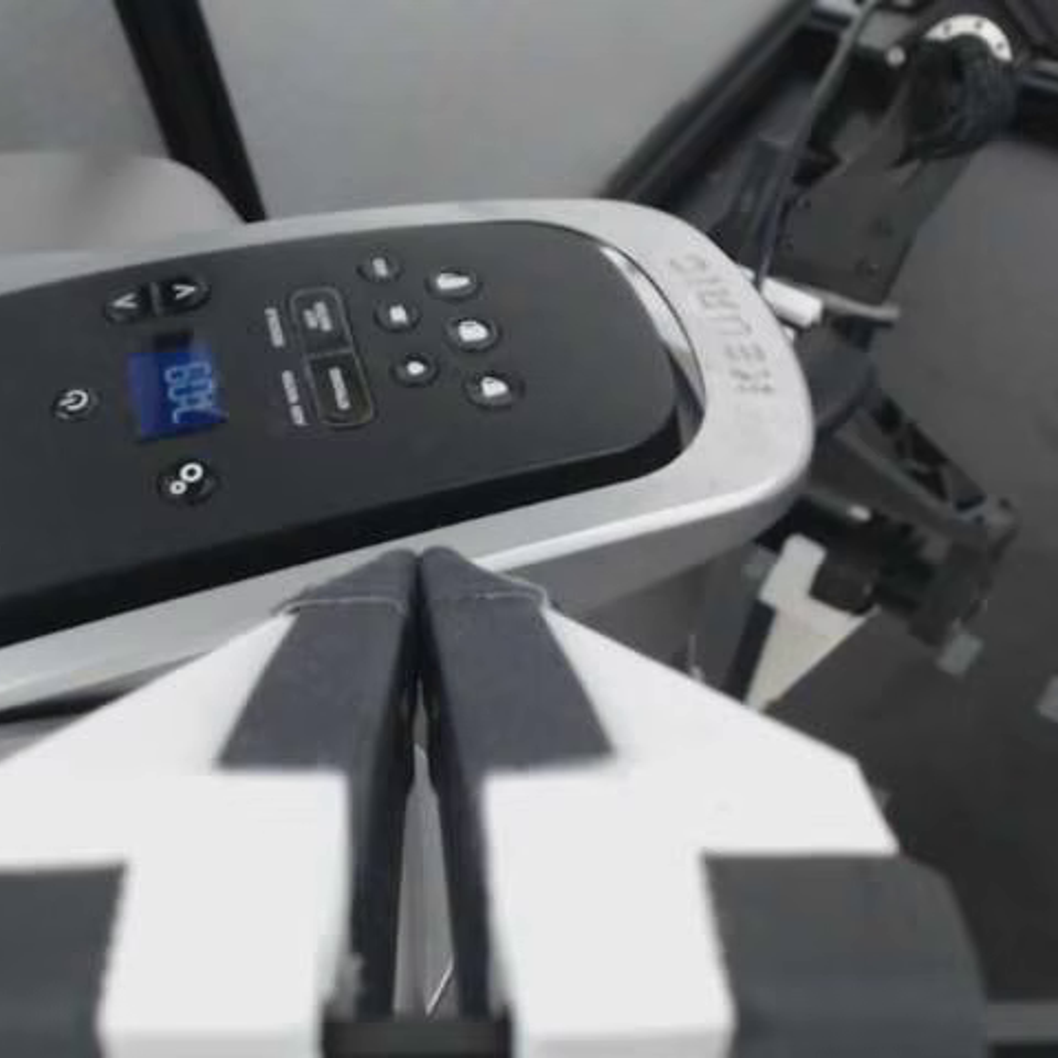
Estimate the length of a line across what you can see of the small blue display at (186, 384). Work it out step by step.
Real span: about 1.6 cm
Edges: (133, 394), (218, 379)
Apparent span = sqrt((218 - 133)^2 + (394 - 379)^2) = 86 px
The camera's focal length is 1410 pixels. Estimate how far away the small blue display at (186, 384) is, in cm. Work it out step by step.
Depth = focal length * real span / apparent span = 1410 * 1.6 / 86 = 26.2 cm
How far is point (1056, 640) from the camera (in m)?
0.529
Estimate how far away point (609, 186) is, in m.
0.677
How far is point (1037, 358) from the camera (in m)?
0.575
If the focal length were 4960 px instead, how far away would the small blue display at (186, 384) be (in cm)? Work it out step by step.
Depth = focal length * real span / apparent span = 4960 * 1.6 / 86 = 92.3 cm
